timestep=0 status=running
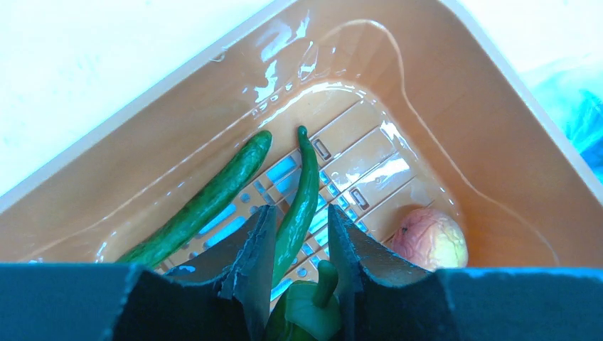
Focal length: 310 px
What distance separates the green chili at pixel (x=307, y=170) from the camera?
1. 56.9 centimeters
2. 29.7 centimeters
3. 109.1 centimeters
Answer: 2. 29.7 centimeters
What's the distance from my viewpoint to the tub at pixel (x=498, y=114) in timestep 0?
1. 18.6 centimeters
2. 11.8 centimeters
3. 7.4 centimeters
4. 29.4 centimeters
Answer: 1. 18.6 centimeters
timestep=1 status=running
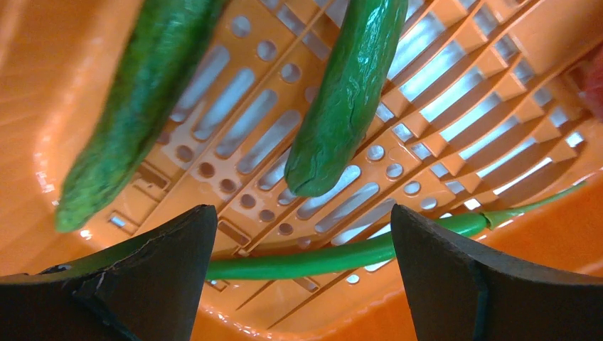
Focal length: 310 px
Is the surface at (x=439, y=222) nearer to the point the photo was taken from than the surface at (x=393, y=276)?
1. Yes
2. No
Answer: 1. Yes
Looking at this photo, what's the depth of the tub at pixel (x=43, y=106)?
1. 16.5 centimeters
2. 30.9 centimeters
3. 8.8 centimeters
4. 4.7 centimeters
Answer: 1. 16.5 centimeters
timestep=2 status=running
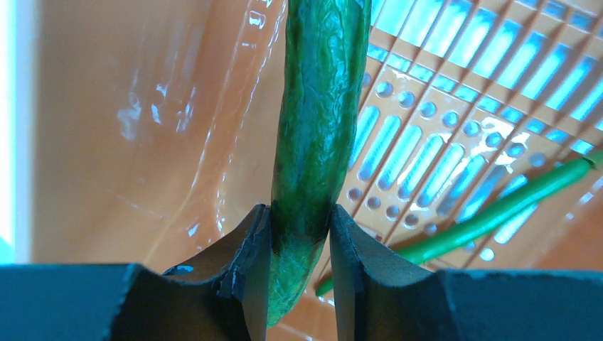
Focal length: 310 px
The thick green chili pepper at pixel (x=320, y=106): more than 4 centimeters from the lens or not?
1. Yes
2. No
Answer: 1. Yes
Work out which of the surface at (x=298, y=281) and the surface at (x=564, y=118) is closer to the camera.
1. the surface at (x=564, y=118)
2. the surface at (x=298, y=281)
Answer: 2. the surface at (x=298, y=281)
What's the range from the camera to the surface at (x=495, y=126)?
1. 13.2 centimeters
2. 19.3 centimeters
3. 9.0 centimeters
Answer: 2. 19.3 centimeters
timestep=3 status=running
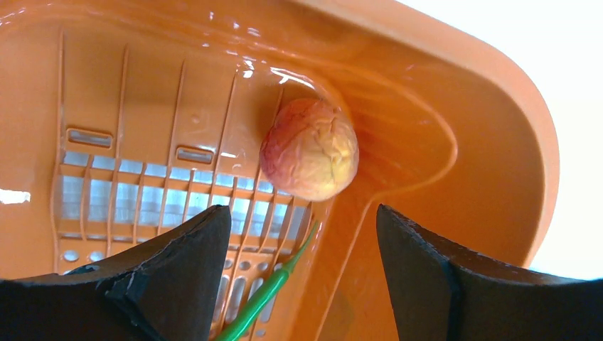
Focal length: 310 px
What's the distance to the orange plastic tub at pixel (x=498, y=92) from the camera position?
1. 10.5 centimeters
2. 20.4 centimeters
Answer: 1. 10.5 centimeters
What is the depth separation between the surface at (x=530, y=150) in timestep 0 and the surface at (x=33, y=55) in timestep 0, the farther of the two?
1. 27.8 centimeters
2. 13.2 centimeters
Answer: 2. 13.2 centimeters
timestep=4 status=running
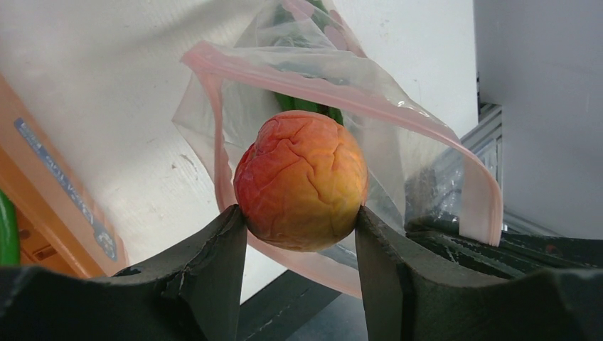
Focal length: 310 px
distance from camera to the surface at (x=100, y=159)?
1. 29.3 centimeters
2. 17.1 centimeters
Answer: 1. 29.3 centimeters
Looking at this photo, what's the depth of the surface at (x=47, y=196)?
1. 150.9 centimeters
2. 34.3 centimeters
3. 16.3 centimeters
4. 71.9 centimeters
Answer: 3. 16.3 centimeters
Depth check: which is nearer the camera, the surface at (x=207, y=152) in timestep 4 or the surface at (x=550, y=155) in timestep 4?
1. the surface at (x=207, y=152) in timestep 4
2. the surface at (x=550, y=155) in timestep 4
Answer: 1. the surface at (x=207, y=152) in timestep 4
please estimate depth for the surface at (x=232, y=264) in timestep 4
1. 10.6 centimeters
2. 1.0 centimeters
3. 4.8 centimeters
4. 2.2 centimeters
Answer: 1. 10.6 centimeters
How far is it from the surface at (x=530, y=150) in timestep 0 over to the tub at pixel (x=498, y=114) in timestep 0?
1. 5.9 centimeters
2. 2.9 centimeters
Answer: 2. 2.9 centimeters
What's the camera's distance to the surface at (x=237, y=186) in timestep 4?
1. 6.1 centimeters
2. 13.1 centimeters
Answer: 2. 13.1 centimeters
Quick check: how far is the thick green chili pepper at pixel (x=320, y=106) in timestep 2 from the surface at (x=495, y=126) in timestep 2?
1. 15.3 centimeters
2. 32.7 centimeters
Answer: 1. 15.3 centimeters
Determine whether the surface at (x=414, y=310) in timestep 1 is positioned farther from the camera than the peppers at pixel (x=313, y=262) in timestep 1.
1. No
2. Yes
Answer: 1. No
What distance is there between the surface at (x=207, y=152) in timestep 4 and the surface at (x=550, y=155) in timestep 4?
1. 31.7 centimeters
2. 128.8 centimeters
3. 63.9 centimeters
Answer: 3. 63.9 centimeters
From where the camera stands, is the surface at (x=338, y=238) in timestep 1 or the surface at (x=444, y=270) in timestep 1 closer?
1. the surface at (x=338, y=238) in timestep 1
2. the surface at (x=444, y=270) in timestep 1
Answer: 2. the surface at (x=444, y=270) in timestep 1
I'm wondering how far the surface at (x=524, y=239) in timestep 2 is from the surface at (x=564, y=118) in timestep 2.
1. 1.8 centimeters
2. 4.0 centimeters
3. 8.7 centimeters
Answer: 3. 8.7 centimeters
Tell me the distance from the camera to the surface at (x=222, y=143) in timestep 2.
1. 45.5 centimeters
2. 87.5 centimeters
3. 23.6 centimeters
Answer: 3. 23.6 centimeters
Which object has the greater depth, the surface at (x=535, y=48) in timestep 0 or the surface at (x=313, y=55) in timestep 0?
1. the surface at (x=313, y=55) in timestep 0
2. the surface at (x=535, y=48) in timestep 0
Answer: 2. the surface at (x=535, y=48) in timestep 0
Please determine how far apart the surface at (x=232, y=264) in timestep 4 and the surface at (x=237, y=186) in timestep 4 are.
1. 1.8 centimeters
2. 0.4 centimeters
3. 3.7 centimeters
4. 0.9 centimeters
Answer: 3. 3.7 centimeters
